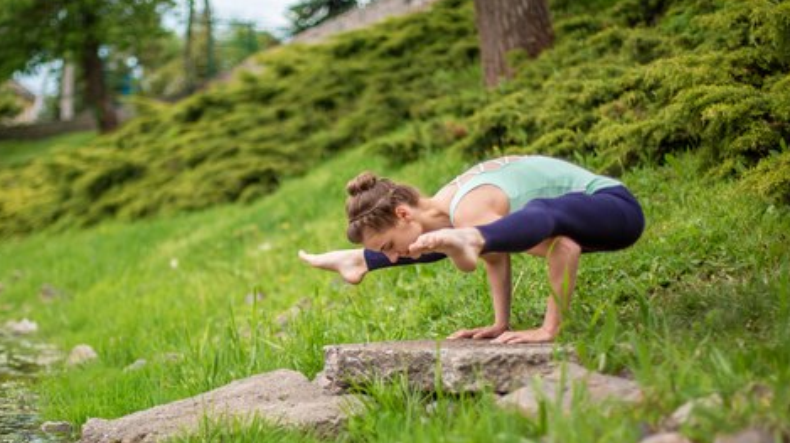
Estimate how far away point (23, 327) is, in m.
11.21
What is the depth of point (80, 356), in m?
8.19
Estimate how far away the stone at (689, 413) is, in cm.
340.0
